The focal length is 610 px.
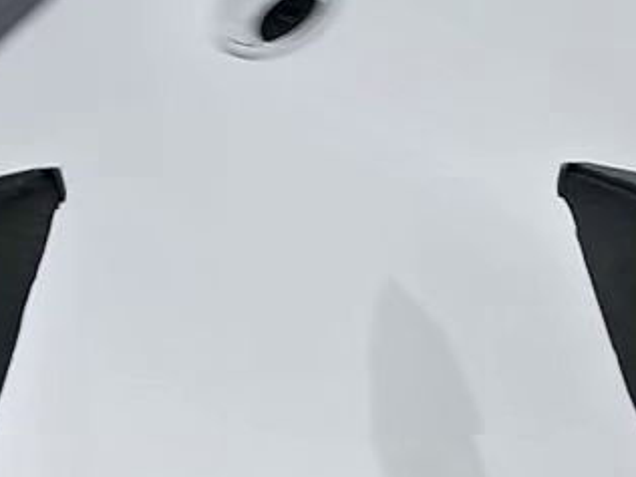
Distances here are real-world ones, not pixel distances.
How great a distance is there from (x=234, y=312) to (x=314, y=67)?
0.119 m

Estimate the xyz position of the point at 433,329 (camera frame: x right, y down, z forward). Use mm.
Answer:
(34, 26, 181)

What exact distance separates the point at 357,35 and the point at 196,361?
0.156 m

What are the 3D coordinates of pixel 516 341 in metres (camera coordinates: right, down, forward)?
(0.055, 0.028, 0.169)

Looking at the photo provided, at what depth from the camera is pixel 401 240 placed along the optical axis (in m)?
0.201

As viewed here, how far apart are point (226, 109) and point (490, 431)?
0.592 feet

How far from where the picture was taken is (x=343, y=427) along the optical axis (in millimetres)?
177

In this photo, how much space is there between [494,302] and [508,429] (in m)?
0.035

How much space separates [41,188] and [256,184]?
146mm

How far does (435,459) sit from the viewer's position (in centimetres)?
16.3

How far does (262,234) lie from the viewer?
22.7 cm

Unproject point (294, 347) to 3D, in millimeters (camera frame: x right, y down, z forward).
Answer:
(-7, 34, 197)

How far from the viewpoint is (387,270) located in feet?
0.649

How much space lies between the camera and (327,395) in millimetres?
185

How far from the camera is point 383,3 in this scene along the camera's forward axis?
0.898 ft

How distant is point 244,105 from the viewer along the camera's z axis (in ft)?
0.896

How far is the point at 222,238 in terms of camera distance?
0.766 feet
